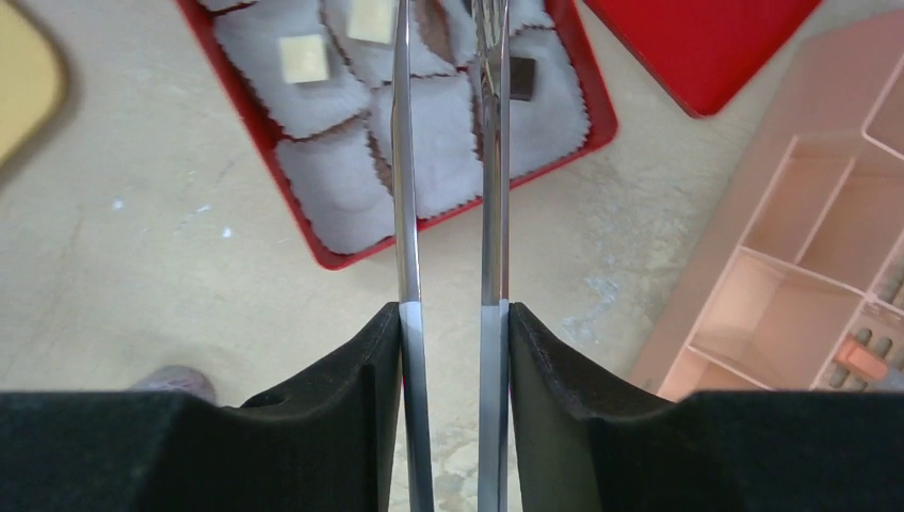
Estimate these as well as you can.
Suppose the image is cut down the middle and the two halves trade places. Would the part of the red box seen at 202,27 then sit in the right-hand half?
yes

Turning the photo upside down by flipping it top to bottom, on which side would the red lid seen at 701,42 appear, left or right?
right

